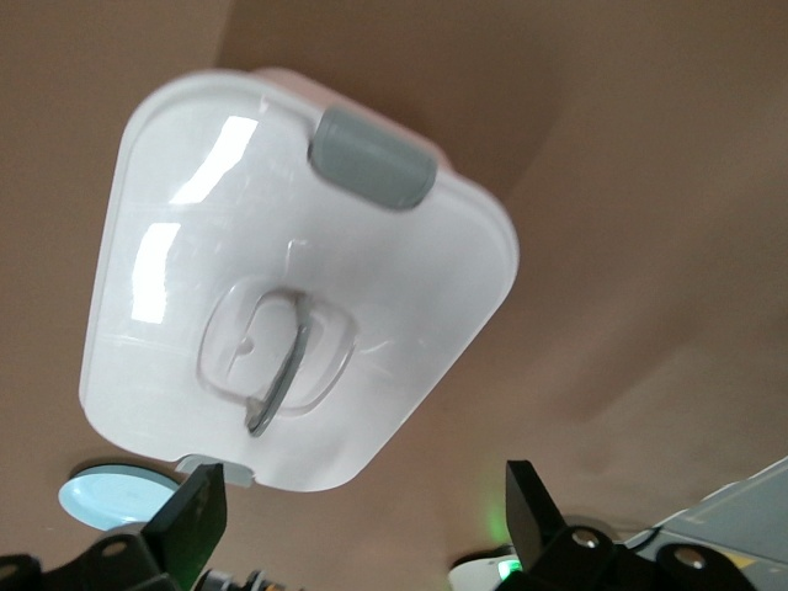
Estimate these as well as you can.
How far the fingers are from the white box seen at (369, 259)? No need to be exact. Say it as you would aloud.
fourteen centimetres
